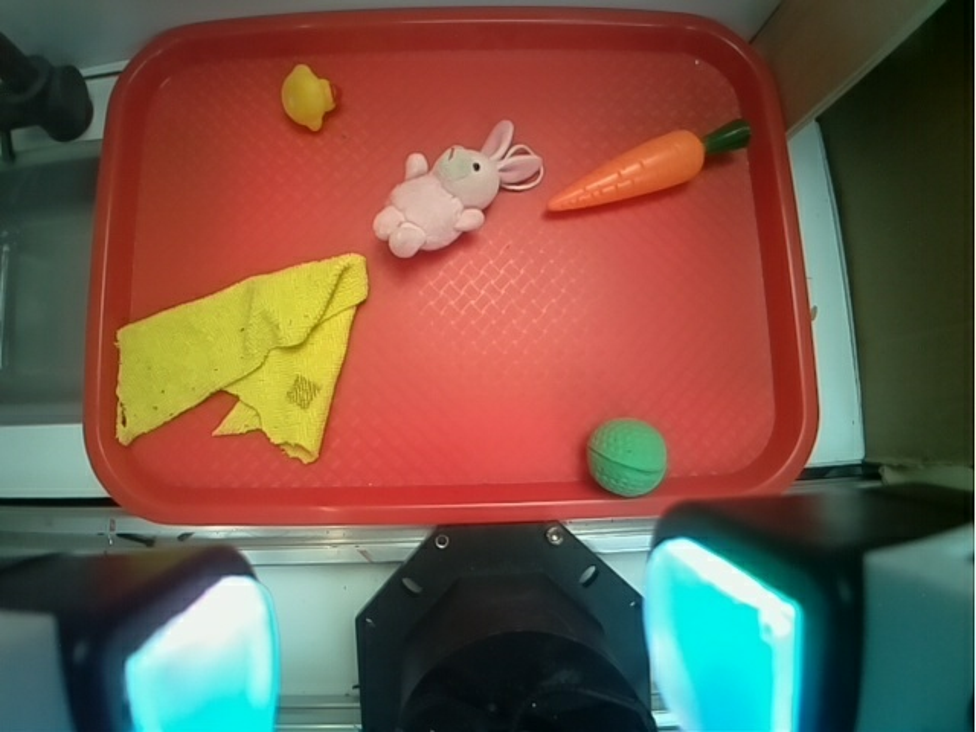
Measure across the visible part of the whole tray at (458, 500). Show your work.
Actual size ≈ 40.8 cm
Edges: (91, 278), (802, 253)
Size in the image = √((802 - 91)² + (278 - 253)²) = 711 px
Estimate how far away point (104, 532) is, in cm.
27.8
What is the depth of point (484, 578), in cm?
25.6
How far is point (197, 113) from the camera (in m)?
0.29
